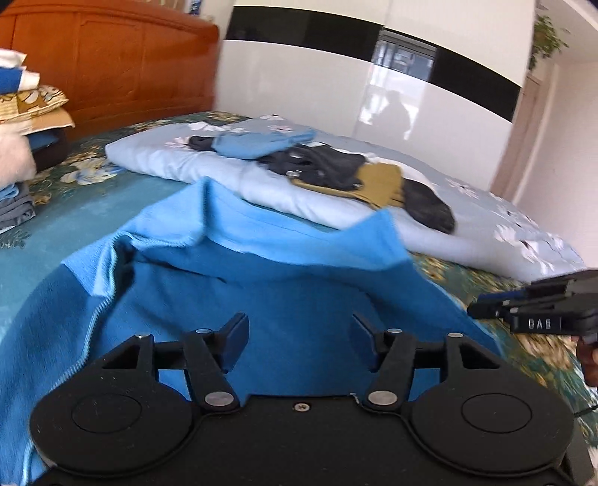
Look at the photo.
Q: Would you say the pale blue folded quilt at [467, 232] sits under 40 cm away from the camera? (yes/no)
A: No.
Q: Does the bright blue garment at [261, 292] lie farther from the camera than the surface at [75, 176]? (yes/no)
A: No.
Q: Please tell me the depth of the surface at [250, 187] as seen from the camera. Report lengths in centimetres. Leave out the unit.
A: 55.2
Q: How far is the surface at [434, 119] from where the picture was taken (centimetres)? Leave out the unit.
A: 153.5
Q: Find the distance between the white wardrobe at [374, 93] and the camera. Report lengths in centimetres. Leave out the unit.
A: 155.7
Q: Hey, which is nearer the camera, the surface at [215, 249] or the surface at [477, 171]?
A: surface at [215, 249]
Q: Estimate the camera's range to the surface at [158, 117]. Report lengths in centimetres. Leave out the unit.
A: 113.6
